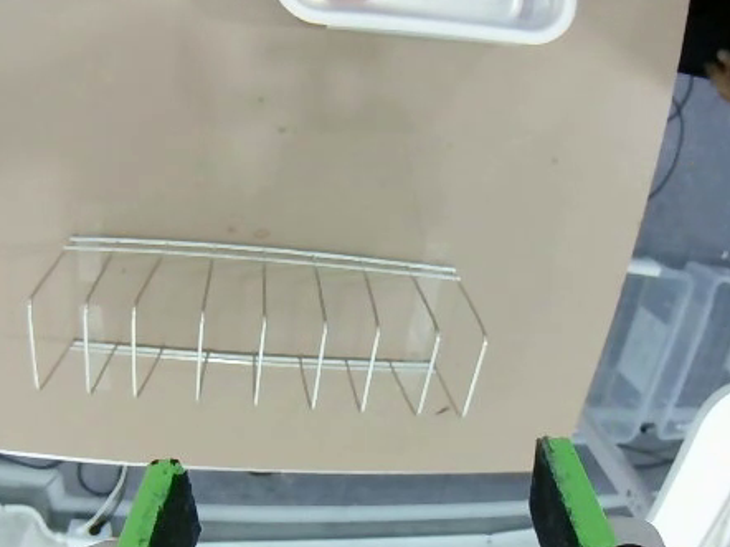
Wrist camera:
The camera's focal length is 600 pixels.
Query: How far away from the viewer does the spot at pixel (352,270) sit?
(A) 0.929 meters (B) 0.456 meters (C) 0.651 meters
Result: B
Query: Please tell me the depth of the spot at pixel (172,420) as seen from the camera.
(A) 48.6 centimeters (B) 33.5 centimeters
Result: A
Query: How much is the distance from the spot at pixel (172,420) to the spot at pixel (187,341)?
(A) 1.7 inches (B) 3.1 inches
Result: B
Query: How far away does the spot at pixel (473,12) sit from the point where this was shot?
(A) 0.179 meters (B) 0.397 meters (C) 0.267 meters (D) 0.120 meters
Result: B
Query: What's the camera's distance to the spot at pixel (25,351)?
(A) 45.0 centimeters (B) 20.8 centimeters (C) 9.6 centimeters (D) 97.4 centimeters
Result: A
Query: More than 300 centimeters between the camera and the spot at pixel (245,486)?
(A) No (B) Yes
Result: A
